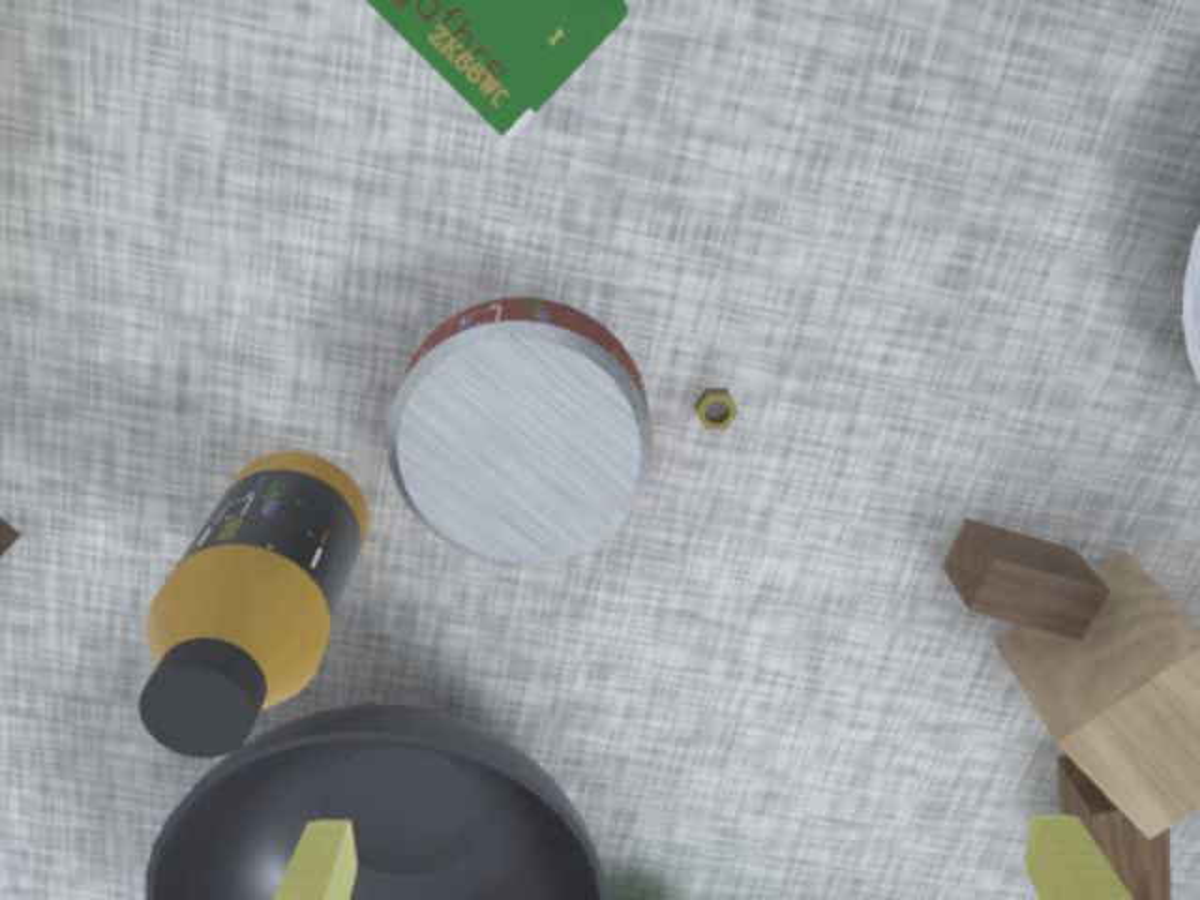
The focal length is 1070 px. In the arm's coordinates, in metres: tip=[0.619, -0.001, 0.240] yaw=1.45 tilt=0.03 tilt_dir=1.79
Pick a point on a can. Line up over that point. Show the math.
Can: at (520, 432)
Spot straight below the gripper: (622, 317)
Offset right in the image ≈ -0.034 m
Offset up in the image ≈ -0.026 m
Image right, in the arm's axes = (cos(yaw), sin(yaw)) = (cos(1.45), sin(1.45)) = (0.121, 0.993)
Image up, in the arm's axes = (-sin(yaw), cos(yaw)) = (-0.993, 0.121)
Move = offset right × image right + offset up × image up = -0.034 × (0.121, 0.993) + (-0.026) × (-0.993, 0.121) = (0.022, -0.037) m
Target = tip + move = (0.619, -0.001) + (0.022, -0.037) = (0.641, -0.038) m
Distance to move = √(0.022² + (-0.037)²) = 0.043 m
Already lined up (within 0.02 m)? 0.043 ≥ 0.02, so no
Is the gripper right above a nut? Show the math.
Nut: at (715, 420)
Spot straight below the gripper: (622, 317)
Offset right in the image ≈ 0.032 m
Offset up in the image ≈ -0.036 m
Image right, in the arm's axes = (cos(yaw), sin(yaw)) = (cos(1.45), sin(1.45)) = (0.121, 0.993)
Image up, in the arm's axes = (-sin(yaw), cos(yaw)) = (-0.993, 0.121)
Move = offset right × image right + offset up × image up = 0.032 × (0.121, 0.993) + (-0.036) × (-0.993, 0.121) = (0.040, 0.027) m
Target = tip + move = (0.619, -0.001) + (0.040, 0.027) = (0.659, 0.026) m
Distance to move = √(0.040² + 0.027²) = 0.048 m
Lined up (within 0.02 m)? 0.048 ≥ 0.02, so no
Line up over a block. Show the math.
Block: at (1024, 580)
Spot straight below the gripper: (622, 317)
Offset right in the image ≈ 0.137 m
Offset up in the image ≈ -0.087 m
Image right, in the arm's axes = (cos(yaw), sin(yaw)) = (cos(1.45), sin(1.45)) = (0.121, 0.993)
Image up, in the arm's axes = (-sin(yaw), cos(yaw)) = (-0.993, 0.121)
Move = offset right × image right + offset up × image up = 0.137 × (0.121, 0.993) + (-0.087) × (-0.993, 0.121) = (0.103, 0.126) m
Target = tip + move = (0.619, -0.001) + (0.103, 0.126) = (0.722, 0.125) m
Distance to move = √(0.103² + 0.126²) = 0.163 m
Already lined up (within 0.02 m)? 0.163 ≥ 0.02, so no
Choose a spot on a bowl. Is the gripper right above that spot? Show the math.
Bowl: at (392, 807)
Spot straight below the gripper: (622, 317)
Offset right in the image ≈ -0.095 m
Offset up in the image ≈ -0.204 m
Image right, in the arm's axes = (cos(yaw), sin(yaw)) = (cos(1.45), sin(1.45)) = (0.121, 0.993)
Image up, in the arm's axes = (-sin(yaw), cos(yaw)) = (-0.993, 0.121)
Move = offset right × image right + offset up × image up = -0.095 × (0.121, 0.993) + (-0.204) × (-0.993, 0.121) = (0.191, -0.119) m
Target = tip + move = (0.619, -0.001) + (0.191, -0.119) = (0.810, -0.120) m
Distance to move = √(0.191² + (-0.119)²) = 0.225 m
Lined up (within 0.02 m)? 0.225 ≥ 0.02, so no
